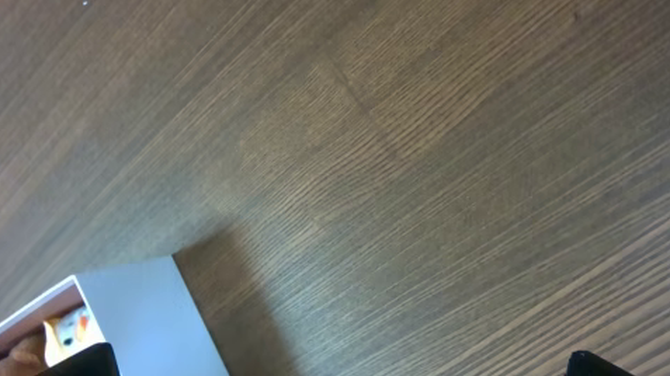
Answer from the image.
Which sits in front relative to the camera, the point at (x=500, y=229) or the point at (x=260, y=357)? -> the point at (x=500, y=229)
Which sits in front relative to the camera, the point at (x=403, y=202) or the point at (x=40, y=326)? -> the point at (x=403, y=202)
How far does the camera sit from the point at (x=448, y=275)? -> approx. 296 mm
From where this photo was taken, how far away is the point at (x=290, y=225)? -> approx. 335 mm
